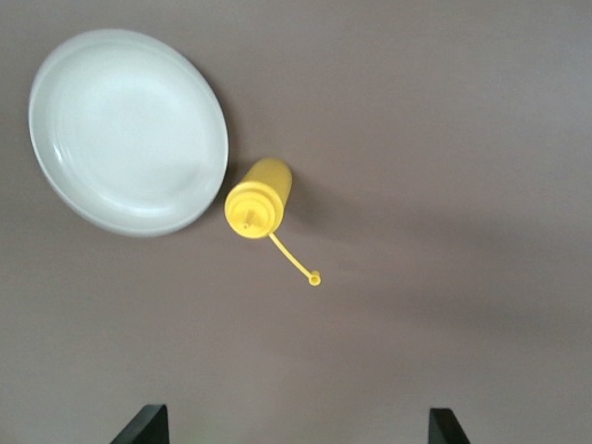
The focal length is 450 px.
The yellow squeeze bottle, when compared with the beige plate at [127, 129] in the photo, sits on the right.
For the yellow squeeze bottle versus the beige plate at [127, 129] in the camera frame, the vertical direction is down.
